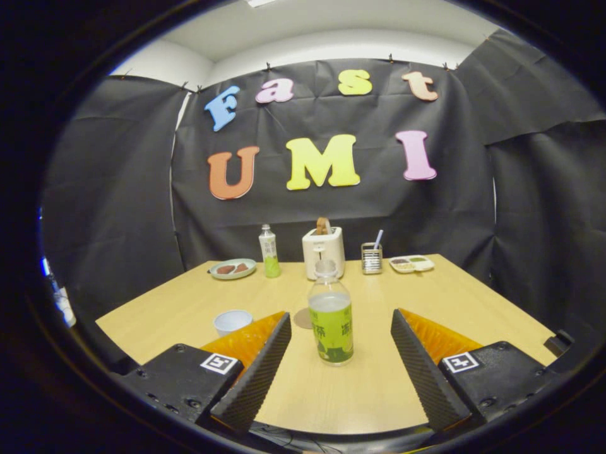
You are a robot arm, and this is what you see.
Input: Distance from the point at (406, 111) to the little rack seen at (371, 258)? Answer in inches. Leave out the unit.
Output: 34
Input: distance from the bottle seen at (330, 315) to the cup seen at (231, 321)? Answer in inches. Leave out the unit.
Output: 8
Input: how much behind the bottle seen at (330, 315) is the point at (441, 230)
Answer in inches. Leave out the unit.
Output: 22
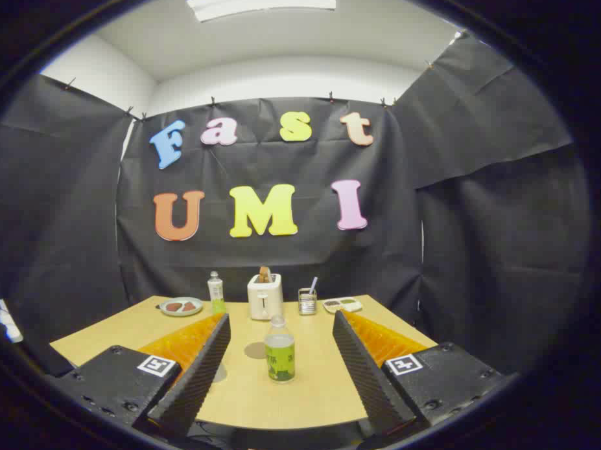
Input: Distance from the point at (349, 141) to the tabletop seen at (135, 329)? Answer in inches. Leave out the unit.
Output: 58
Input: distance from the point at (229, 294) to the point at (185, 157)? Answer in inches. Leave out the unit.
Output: 37
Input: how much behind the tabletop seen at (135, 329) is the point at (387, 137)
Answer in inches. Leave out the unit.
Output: 27
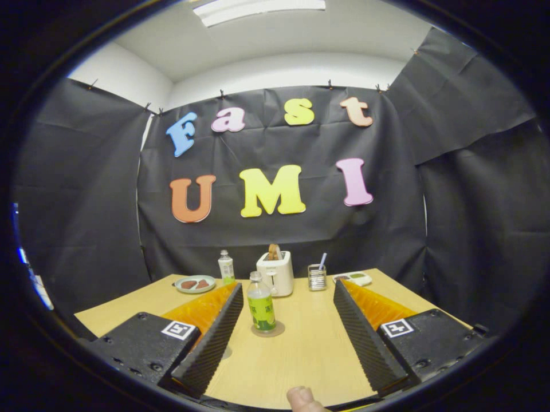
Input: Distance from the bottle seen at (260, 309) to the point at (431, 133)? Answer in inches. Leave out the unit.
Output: 47
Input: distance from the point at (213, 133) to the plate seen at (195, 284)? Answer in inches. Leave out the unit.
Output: 41
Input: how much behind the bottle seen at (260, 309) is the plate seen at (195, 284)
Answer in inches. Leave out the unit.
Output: 14
